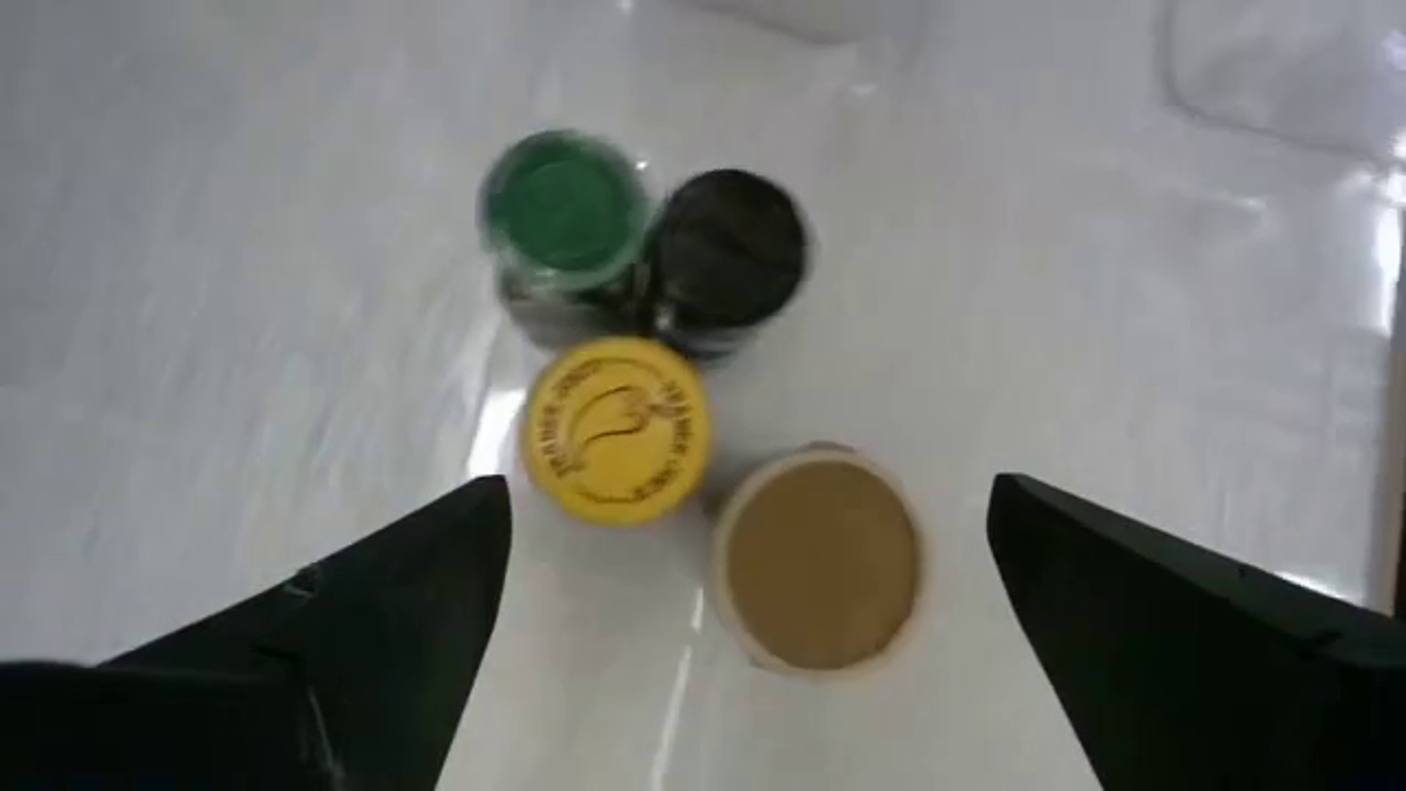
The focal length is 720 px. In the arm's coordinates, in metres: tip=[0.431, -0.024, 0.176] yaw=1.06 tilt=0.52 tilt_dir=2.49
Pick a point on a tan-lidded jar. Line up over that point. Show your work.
Tan-lidded jar: pixel (818, 539)
Where the gripper would land: (715, 511)
Offset right in the picture ~ 0.027 m
Offset up in the picture ~ -0.007 m
Picture right, in the arm's axes = (cos(yaw), sin(yaw)) = (cos(1.06), sin(1.06)) = (0.489, 0.872)
Picture up, in the arm's axes = (-sin(yaw), cos(yaw)) = (-0.872, 0.489)
Move = offset right * picture right + offset up * picture up = 0.027 * (0.489, 0.872) + (-0.007) * (-0.872, 0.489) = (0.019, 0.020) m
New position = tip + move = (0.431, -0.024) + (0.019, 0.020) = (0.450, -0.004) m
Length of the move = sqrt(0.019**2 + 0.020**2) = 0.028 m
Lined up already (within 0.02 m)? 0.028 >= 0.02, so no
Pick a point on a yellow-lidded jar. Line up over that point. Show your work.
Yellow-lidded jar: pixel (618, 431)
Where the gripper would land: (715, 511)
Offset right in the picture ~ -0.025 m
Offset up in the picture ~ 0.020 m
Picture right, in the arm's axes = (cos(yaw), sin(yaw)) = (cos(1.06), sin(1.06)) = (0.489, 0.872)
Picture up, in the arm's axes = (-sin(yaw), cos(yaw)) = (-0.872, 0.489)
Move = offset right * picture right + offset up * picture up = -0.025 * (0.489, 0.872) + 0.020 * (-0.872, 0.489) = (-0.030, -0.012) m
New position = tip + move = (0.431, -0.024) + (-0.030, -0.012) = (0.401, -0.036) m
Length of the move = sqrt((-0.030)**2 + (-0.012)**2) = 0.032 m
Lined up already (within 0.02 m)? 0.032 >= 0.02, so no
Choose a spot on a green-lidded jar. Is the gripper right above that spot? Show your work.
Green-lidded jar: pixel (563, 198)
Where the gripper would land: (715, 511)
Offset right in the picture ~ -0.041 m
Offset up in the picture ~ 0.080 m
Picture right, in the arm's axes = (cos(yaw), sin(yaw)) = (cos(1.06), sin(1.06)) = (0.489, 0.872)
Picture up, in the arm's axes = (-sin(yaw), cos(yaw)) = (-0.872, 0.489)
Move = offset right * picture right + offset up * picture up = -0.041 * (0.489, 0.872) + 0.080 * (-0.872, 0.489) = (-0.090, 0.003) m
New position = tip + move = (0.431, -0.024) + (-0.090, 0.003) = (0.341, -0.021) m
Length of the move = sqrt((-0.090)**2 + 0.003**2) = 0.090 m
Lined up (within 0.02 m)? 0.090 >= 0.02, so no
